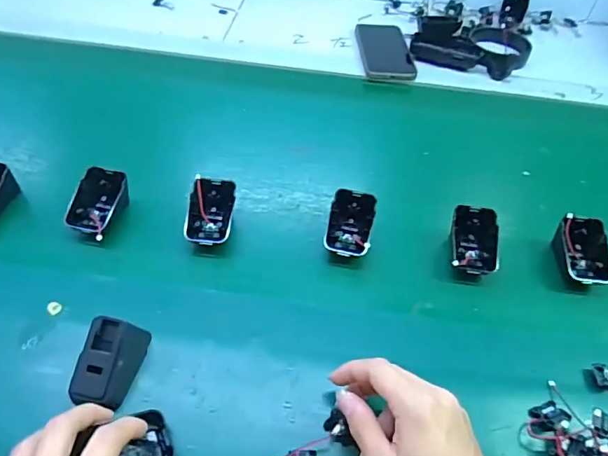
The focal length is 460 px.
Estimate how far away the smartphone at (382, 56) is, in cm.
73.9
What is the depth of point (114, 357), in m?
0.339
